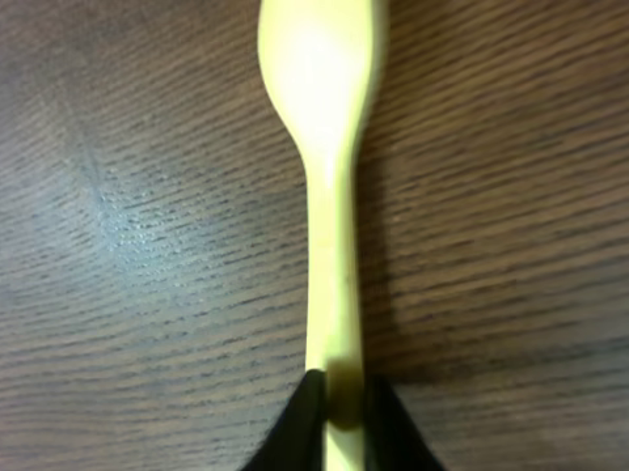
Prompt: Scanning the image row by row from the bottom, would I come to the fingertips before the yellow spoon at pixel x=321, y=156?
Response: Yes.

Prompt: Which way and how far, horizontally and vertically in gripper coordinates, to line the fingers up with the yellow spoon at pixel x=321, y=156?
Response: 5 mm left / 47 mm up.

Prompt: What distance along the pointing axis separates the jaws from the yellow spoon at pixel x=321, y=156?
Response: Approx. 24 mm.

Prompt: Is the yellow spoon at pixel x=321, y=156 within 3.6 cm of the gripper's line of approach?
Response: no

